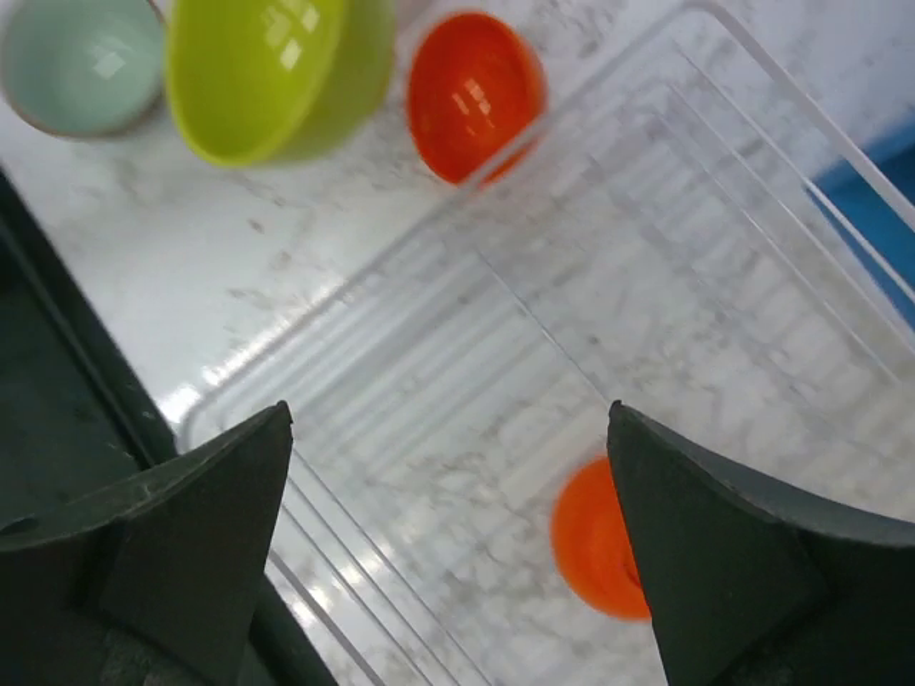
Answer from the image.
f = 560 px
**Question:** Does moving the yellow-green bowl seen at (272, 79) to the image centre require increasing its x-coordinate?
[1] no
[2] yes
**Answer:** 2

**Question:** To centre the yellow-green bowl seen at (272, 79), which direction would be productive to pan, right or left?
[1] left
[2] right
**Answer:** 1

